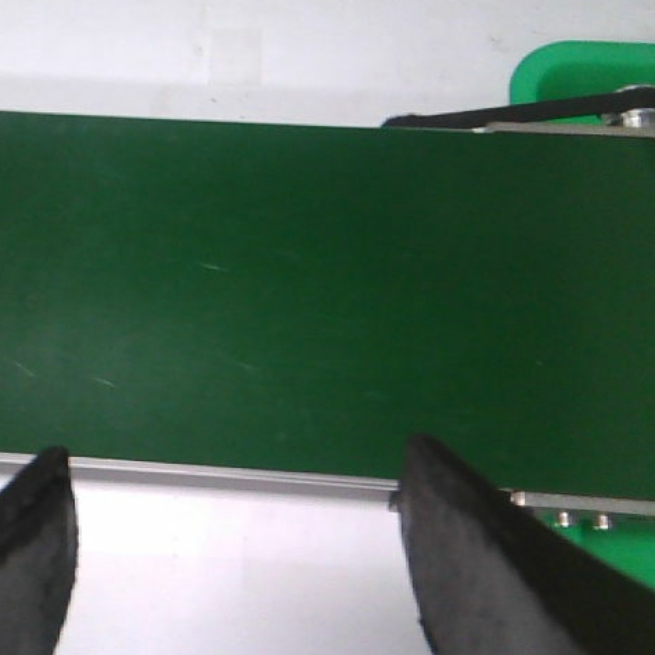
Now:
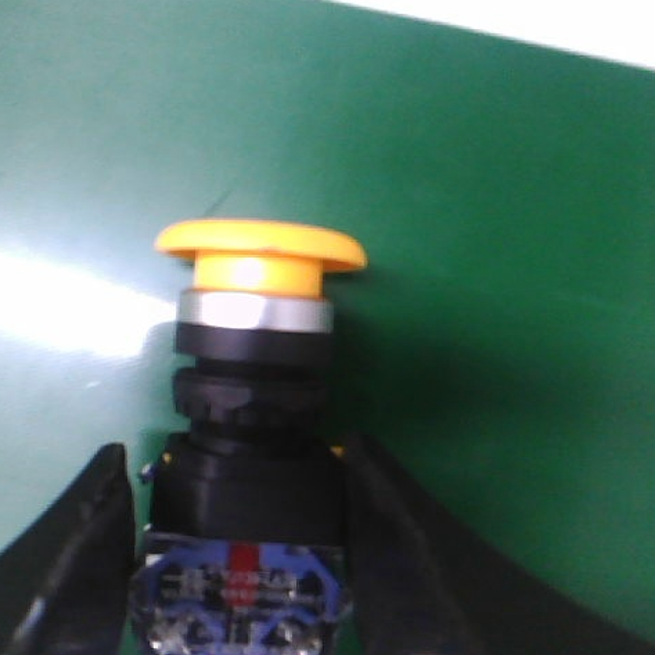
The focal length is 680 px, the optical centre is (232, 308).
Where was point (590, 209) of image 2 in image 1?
[246, 191]
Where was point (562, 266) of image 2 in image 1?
[236, 218]
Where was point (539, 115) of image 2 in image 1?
[215, 153]
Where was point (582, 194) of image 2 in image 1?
[241, 185]
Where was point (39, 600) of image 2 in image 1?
on the gripper
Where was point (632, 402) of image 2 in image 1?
[279, 275]
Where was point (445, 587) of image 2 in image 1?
on the gripper
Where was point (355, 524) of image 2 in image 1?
on the gripper
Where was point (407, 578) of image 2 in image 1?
on the gripper
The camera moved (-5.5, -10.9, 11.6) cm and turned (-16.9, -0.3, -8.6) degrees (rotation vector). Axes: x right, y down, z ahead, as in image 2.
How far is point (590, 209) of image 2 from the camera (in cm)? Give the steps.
In image 1: (246, 191)
Lens distortion: small
With the camera's turn undone = (246, 191) rotated by (16.9, 0.3, 8.6) degrees = (286, -28)
Disparity in x = 286 - 590 = -304 px
Pixels from centre = 286 - 232 = 54 px
Depth = (focal length * move right - pixels from centre * move ahead) / disparity = (680 * (-5.5) - 54 * 11.6) / (-304) = (-3740 - 626.4) / (-304) = -4366.4 / (-304) = 14.4 cm
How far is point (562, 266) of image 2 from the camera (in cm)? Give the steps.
In image 1: (236, 218)
Lens distortion: small
With the camera's turn undone = (236, 218) rotated by (16.9, 0.3, 8.6) degrees = (271, 2)
Disparity in x = 271 - 562 = -291 px
Pixels from centre = 271 - 232 = 39 px
Depth = (focal length * move right - pixels from centre * move ahead) / disparity = (680 * (-5.5) - 39 * 11.6) / (-291) = (-3740 - 452.4) / (-291) = -4192.4 / (-291) = 14.4 cm
